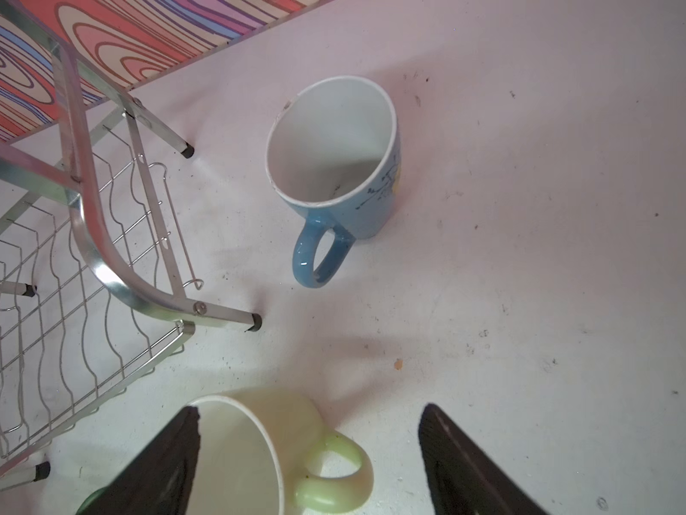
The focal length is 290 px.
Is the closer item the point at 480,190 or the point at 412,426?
the point at 412,426

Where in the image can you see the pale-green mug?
(248, 455)

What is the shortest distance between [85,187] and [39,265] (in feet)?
1.251

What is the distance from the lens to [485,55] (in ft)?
0.899

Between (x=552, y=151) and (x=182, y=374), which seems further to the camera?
(x=182, y=374)

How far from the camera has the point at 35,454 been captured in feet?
0.965

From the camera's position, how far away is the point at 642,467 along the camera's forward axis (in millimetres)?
188

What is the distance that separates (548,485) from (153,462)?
22.9 centimetres

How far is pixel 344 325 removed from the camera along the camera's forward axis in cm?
24.6

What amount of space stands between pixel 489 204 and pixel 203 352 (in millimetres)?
285

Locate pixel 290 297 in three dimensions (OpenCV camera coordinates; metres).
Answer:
(-0.051, 0.035, 0.263)

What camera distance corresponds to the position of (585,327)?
0.688ft

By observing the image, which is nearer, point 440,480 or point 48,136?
point 440,480

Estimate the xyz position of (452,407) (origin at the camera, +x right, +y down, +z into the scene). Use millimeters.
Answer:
(75, 98, 214)

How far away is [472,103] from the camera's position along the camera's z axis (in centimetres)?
26.6

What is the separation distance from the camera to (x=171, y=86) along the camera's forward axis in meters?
0.388

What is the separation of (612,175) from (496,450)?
0.634 ft

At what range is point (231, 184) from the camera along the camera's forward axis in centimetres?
31.4
